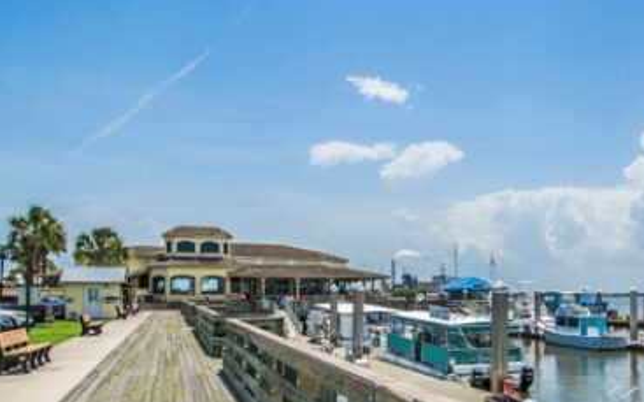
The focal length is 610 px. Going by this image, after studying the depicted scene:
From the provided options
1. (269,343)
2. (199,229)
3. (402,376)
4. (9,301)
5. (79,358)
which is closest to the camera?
(269,343)

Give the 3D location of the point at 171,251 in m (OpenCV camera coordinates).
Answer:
(-12.80, 4.81, 56.32)

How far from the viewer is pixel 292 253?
64.1 meters

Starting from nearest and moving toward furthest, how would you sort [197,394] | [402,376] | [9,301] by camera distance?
[197,394] < [402,376] < [9,301]

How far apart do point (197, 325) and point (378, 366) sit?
281 inches

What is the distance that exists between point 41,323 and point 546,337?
29.0 m

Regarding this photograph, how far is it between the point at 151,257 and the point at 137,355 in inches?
1894

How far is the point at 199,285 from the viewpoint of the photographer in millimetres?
53826

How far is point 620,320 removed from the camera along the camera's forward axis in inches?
1956

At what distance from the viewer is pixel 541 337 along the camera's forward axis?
133 feet

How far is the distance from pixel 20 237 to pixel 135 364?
124ft

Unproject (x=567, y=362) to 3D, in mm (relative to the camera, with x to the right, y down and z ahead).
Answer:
(12925, 8561, 29945)

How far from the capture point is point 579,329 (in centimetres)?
3478

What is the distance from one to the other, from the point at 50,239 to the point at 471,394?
38255 millimetres

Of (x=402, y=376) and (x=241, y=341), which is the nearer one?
(x=241, y=341)

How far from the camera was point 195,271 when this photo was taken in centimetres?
5365

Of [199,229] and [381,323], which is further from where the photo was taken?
[199,229]

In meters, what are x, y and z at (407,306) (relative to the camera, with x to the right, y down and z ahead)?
(6.94, 8.50, 47.34)

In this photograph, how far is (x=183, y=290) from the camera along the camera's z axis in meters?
54.1

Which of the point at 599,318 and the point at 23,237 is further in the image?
the point at 23,237

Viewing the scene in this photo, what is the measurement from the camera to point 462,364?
20.6 metres

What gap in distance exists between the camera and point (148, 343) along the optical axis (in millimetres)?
17628

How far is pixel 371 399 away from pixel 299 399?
1.85m
